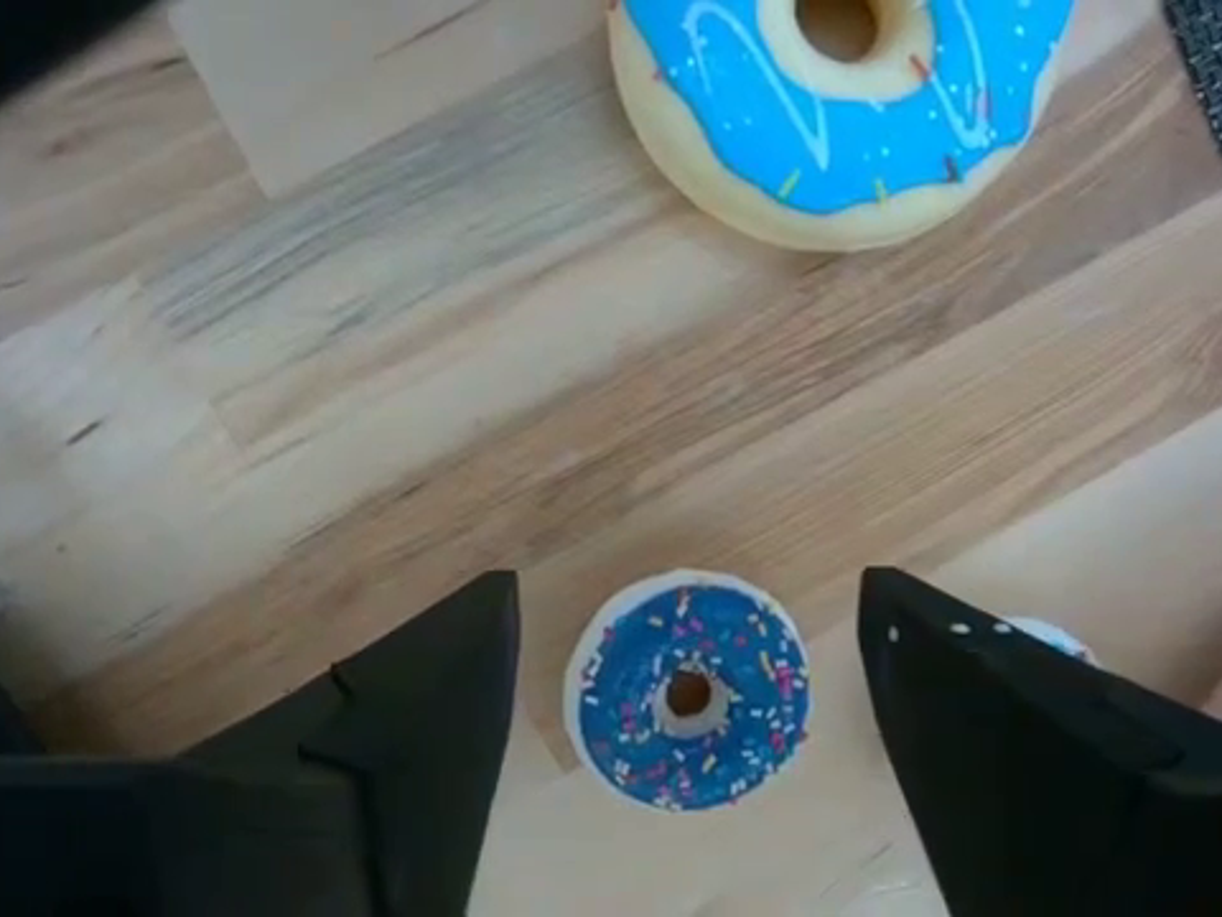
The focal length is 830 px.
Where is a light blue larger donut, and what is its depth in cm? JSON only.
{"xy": [843, 103], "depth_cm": 14.2}
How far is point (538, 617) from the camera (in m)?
0.17
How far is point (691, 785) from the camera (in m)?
0.16
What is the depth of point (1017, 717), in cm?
7.1
